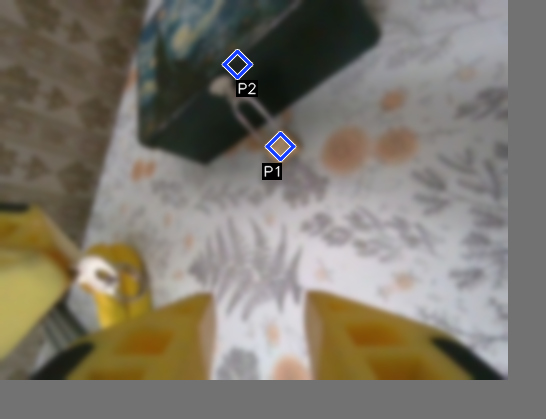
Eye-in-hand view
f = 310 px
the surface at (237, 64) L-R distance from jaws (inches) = left 0.6
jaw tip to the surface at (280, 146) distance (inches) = 8.1
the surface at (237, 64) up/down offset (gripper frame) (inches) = up 2.3
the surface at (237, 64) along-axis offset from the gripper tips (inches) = 7.8
